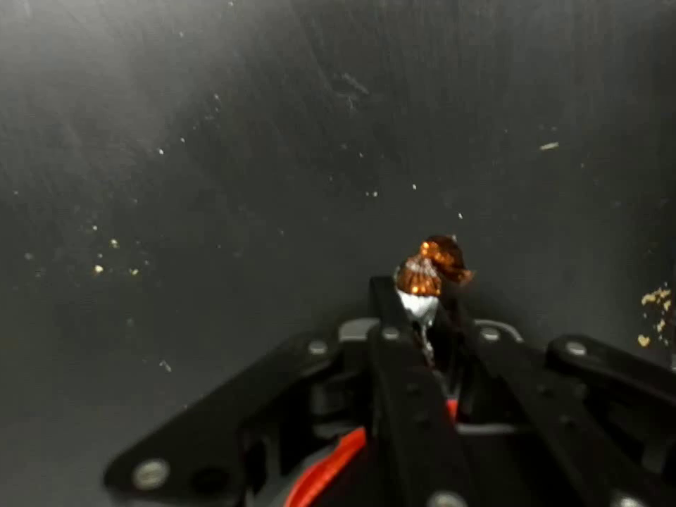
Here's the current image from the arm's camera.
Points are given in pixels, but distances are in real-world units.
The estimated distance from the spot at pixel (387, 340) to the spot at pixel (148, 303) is 6 inches.
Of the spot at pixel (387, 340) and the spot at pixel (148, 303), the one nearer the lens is the spot at pixel (387, 340).
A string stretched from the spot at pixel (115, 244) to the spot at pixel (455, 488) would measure 8 inches.
